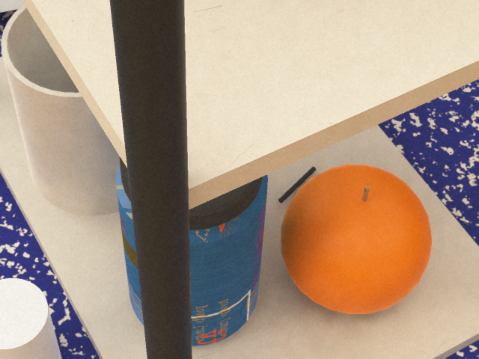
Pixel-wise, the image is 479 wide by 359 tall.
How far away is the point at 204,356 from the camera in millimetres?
545

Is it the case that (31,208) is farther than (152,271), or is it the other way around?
(31,208)

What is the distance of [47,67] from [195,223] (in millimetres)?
191

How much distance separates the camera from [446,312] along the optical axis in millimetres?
566

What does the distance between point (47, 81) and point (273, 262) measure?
174 mm

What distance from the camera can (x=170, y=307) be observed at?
1.056 ft

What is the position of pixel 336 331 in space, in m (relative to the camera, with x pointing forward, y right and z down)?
(0.557, 0.054, 0.085)

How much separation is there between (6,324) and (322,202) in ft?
0.560

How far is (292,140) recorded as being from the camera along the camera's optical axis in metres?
0.302

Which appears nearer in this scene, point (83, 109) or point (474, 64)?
point (474, 64)

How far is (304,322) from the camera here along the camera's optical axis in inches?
22.02

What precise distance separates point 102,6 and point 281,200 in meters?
0.289

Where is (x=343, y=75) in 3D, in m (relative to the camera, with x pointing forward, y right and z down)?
(0.318, 0.033, -0.033)

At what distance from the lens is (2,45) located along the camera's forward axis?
0.529m

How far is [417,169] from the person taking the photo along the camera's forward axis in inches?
25.12

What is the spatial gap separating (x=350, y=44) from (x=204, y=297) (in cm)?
20.9

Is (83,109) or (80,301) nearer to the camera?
(83,109)

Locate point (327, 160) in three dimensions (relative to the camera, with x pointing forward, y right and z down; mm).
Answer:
(627, 55, -12)

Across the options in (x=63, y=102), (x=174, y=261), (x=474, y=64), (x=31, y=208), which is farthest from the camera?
(x=31, y=208)

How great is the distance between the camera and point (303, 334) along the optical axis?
1.820 feet

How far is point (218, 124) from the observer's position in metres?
0.305

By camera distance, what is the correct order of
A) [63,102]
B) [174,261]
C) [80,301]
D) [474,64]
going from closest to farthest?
[174,261] → [474,64] → [63,102] → [80,301]

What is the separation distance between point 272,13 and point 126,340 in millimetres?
270
